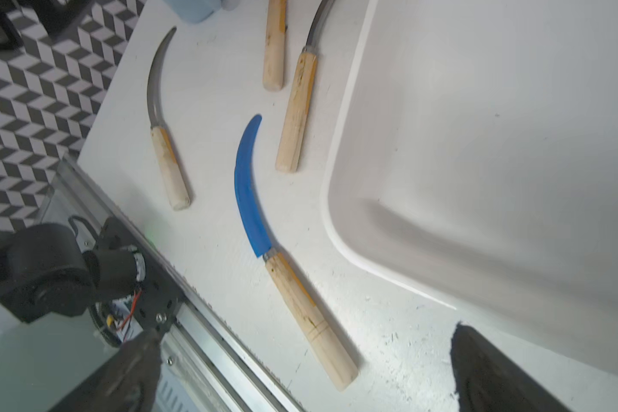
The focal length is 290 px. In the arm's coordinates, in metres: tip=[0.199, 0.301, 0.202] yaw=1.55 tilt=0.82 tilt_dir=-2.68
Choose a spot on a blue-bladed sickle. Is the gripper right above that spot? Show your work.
Blue-bladed sickle: pixel (248, 216)
Where the gripper would land: (381, 286)
Offset right in the image ~ -0.143 m
Offset up in the image ~ 0.064 m
Image right, in the arm's axes = (cos(yaw), sin(yaw)) = (cos(1.55), sin(1.55)) = (0.021, 1.000)
Image up, in the arm's axes = (-sin(yaw), cos(yaw)) = (-1.000, 0.021)
Move = offset right * image right + offset up * image up = -0.143 * (0.021, 1.000) + 0.064 * (-1.000, 0.021) = (-0.067, -0.142) m
Target = tip + move = (0.199, 0.301) + (-0.067, -0.142) = (0.132, 0.159) m
Distance to move = sqrt((-0.067)**2 + (-0.142)**2) = 0.157 m
Lined up (within 0.02 m)? 0.157 >= 0.02, so no
